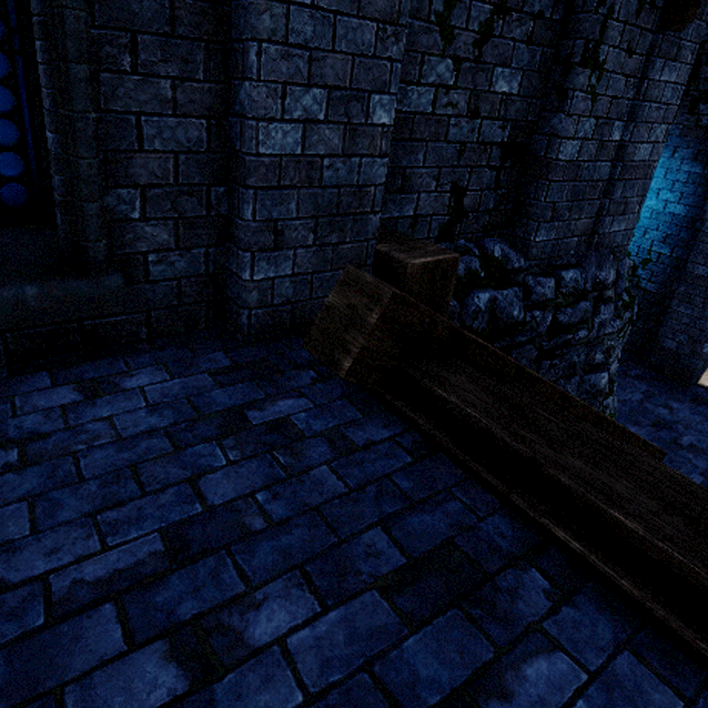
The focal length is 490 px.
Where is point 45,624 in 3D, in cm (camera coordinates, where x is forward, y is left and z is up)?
(149, 92, -79)

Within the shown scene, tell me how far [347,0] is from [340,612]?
283cm

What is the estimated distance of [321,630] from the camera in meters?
1.61

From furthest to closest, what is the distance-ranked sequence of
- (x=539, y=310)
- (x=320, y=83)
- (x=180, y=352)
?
(x=539, y=310) → (x=180, y=352) → (x=320, y=83)

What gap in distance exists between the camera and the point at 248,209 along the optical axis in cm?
271

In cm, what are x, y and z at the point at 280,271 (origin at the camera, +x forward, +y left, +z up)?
(301, 47, 53)

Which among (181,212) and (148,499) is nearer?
(148,499)

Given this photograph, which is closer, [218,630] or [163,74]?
[218,630]

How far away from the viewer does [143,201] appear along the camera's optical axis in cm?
258

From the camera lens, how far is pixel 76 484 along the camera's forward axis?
1.95 m

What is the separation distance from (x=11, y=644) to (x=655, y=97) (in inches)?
239

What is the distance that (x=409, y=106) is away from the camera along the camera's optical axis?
3372 millimetres

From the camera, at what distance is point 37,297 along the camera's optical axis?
2202 millimetres

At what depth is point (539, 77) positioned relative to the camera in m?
4.05

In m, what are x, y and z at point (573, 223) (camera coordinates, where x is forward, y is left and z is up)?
(4.84, -2.12, 1.30)

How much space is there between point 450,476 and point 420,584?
23.0 inches

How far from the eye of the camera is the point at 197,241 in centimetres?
288

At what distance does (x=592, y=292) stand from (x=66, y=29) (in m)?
5.08

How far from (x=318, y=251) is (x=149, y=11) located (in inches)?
62.1

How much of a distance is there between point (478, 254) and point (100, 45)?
10.8 ft

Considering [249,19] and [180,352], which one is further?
[180,352]

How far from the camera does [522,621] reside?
5.75 feet

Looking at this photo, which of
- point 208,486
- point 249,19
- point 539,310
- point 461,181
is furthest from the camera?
point 539,310
